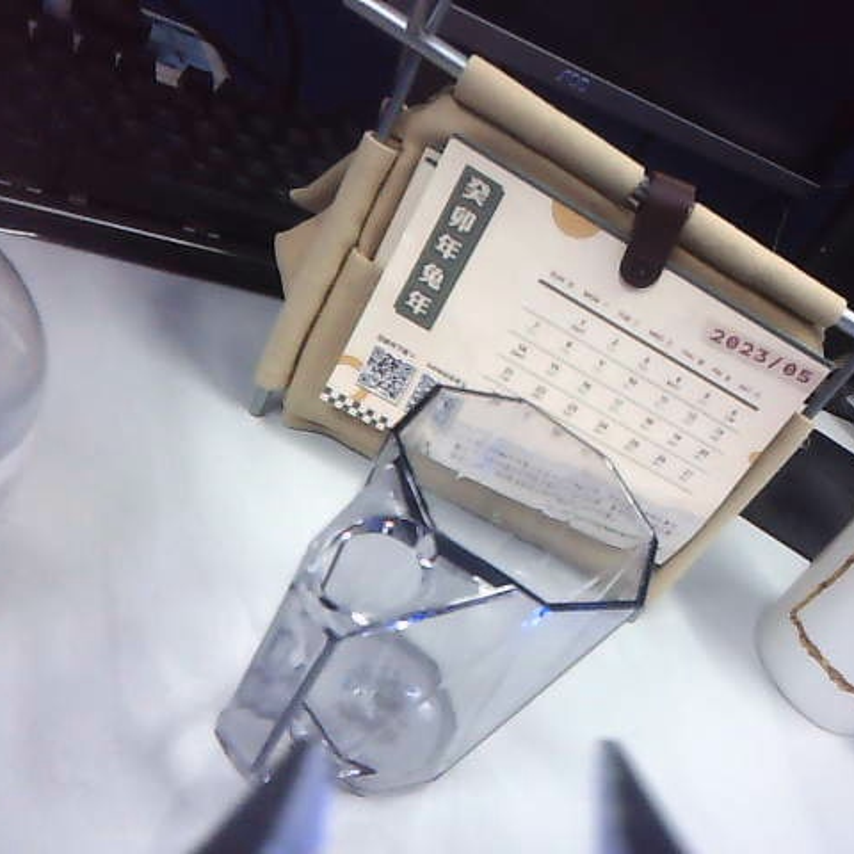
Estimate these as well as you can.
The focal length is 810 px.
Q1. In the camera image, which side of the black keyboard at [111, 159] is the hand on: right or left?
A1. right

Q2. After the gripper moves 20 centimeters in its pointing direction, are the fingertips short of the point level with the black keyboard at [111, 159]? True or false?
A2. true

